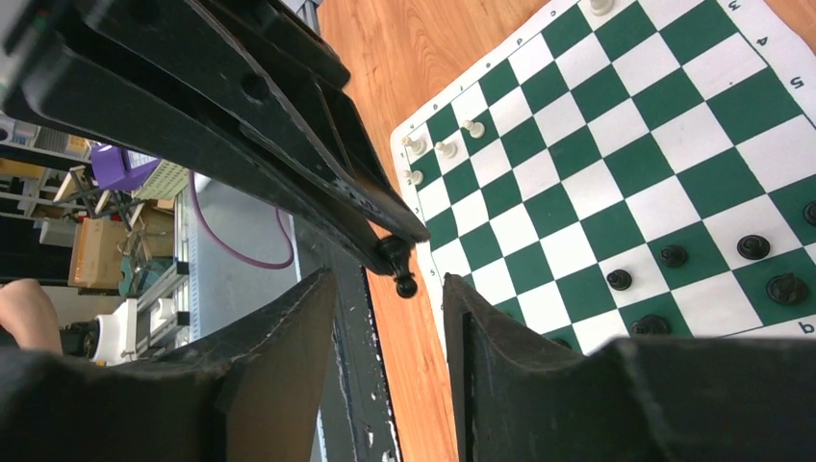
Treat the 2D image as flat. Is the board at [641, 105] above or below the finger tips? Above.
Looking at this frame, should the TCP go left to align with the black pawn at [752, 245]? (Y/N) N.
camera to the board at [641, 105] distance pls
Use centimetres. 31.6
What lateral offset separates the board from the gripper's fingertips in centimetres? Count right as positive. 18.8
